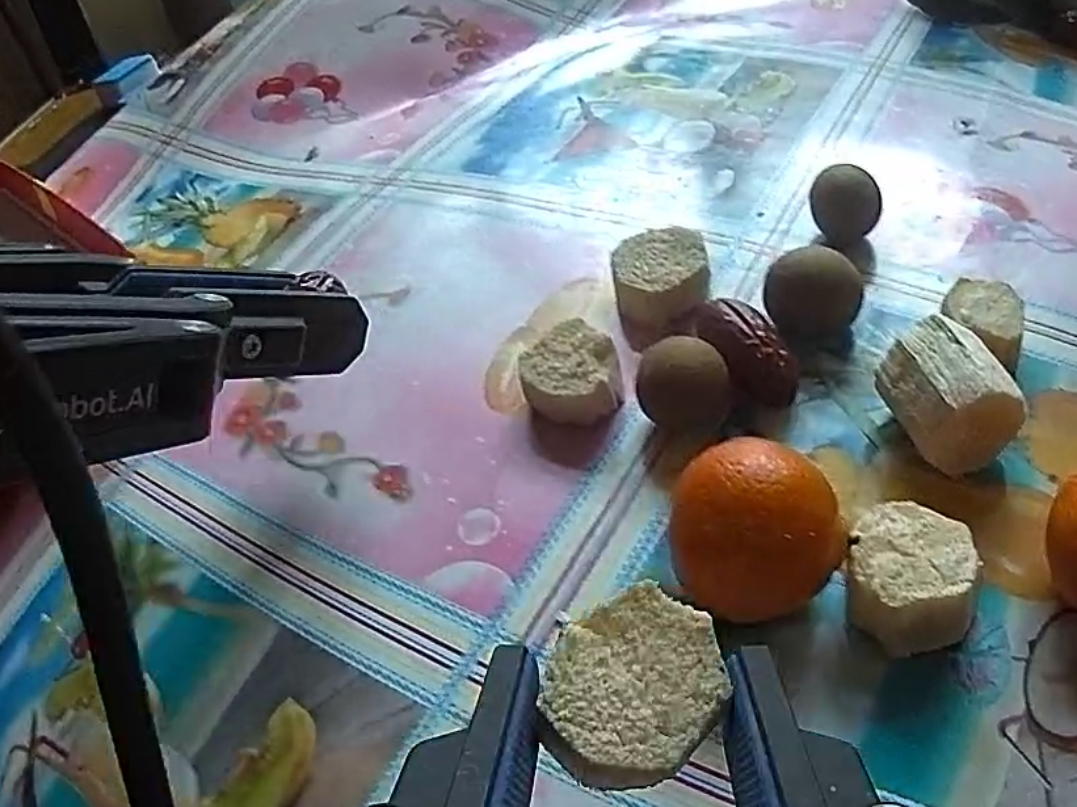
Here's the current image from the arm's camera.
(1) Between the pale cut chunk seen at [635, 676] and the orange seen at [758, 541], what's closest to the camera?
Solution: the pale cut chunk
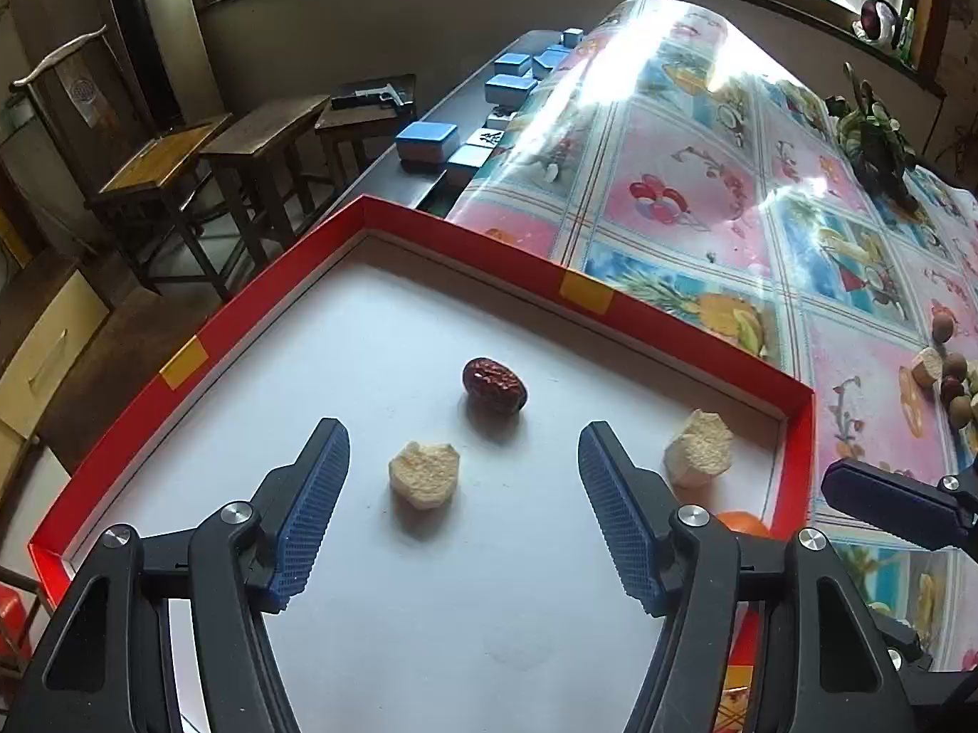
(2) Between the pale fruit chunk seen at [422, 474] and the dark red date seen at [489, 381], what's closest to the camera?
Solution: the pale fruit chunk
